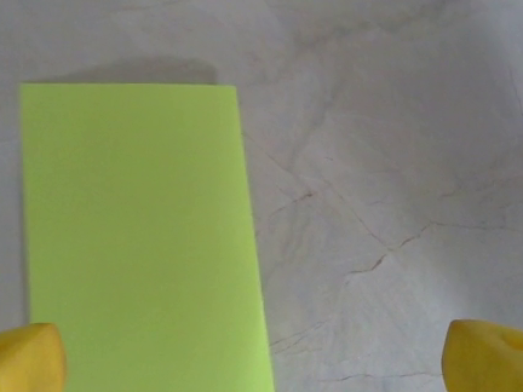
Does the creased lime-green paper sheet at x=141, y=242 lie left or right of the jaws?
left

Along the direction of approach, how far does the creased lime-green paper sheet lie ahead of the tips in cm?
about 10.1 cm

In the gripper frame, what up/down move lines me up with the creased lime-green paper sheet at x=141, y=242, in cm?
4.5 cm down

